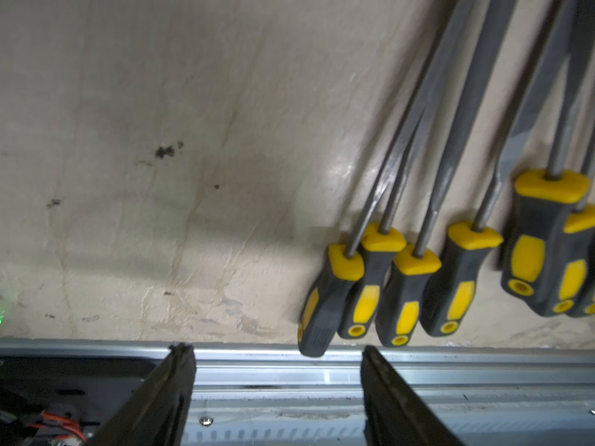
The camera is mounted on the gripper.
The grey shaft at (456, 147) is on the left or the right of the end effector? Return JSON.
Answer: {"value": "right"}
Teleop check — nudging the hand 3 cm forward, would it still be short of the grey shaft at (456, 147)? Return JSON.
Answer: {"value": false}
In image space from the wrist cam, does the gripper go up or down toward the grey shaft at (456, 147)? Return JSON.
Answer: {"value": "up"}
